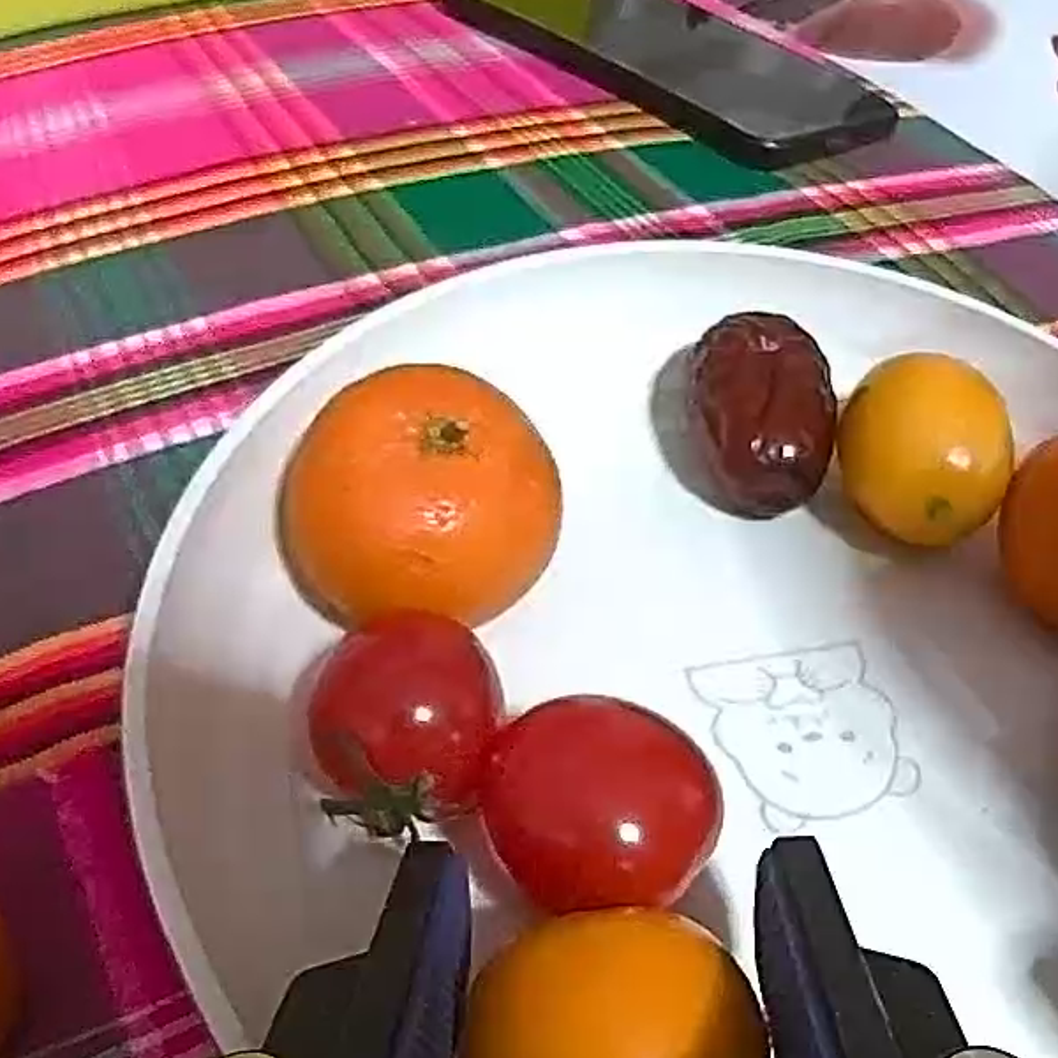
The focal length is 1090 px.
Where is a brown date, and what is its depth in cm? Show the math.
Location: (762, 397)
Opposite edges: (697, 429), (834, 395)
Apparent size = √((834 − 697)² + (429 − 395)²) = 141 px
Actual size ≈ 2.5 cm
Distance = focal length × actual size ÷ apparent size = 1090 × 2.5 ÷ 141 = 19.3 cm
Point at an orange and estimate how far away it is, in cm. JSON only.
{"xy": [614, 1041], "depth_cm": 9.7}
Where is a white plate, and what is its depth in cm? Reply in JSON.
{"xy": [870, 699], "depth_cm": 16.6}
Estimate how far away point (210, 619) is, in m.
0.137
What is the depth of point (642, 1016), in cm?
9.8
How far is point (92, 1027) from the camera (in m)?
0.120
